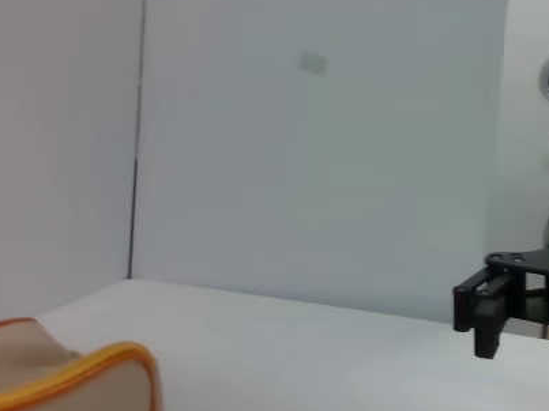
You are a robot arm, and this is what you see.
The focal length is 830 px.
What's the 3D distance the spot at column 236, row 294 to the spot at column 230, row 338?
That's roughly 13.4 cm.
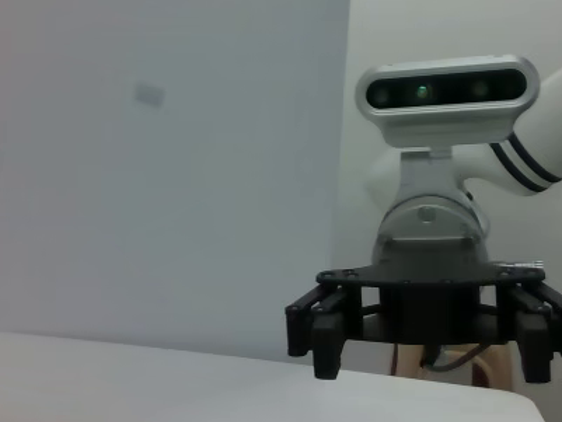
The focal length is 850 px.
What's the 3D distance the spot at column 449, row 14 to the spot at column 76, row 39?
That's roughly 98.0 cm.
